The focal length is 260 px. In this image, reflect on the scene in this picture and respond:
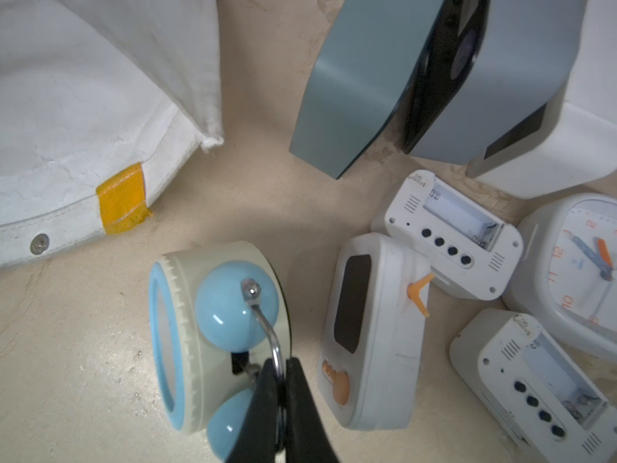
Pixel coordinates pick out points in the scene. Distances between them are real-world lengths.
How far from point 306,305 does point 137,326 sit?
0.127 m

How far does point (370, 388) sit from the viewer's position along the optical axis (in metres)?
0.136

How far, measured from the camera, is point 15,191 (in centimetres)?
15.9

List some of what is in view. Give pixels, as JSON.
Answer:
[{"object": "blue alarm clock", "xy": [189, 333]}]

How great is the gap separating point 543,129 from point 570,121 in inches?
0.43

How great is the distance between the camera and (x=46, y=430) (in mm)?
163

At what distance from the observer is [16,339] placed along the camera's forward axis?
0.169m

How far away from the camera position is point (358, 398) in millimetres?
134

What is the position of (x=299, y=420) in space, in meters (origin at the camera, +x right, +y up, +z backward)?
(-0.002, -0.042, -0.063)

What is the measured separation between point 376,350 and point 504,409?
0.103 meters

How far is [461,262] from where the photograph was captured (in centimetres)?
18.6

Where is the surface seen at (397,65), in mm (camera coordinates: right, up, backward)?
(39, 69, -120)

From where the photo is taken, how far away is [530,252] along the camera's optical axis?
19.3cm

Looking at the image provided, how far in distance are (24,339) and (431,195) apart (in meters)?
0.313

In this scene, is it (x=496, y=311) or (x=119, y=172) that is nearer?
(x=119, y=172)

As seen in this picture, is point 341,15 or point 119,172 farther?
point 119,172

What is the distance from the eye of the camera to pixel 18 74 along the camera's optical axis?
18.2cm

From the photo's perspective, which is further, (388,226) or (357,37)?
(388,226)
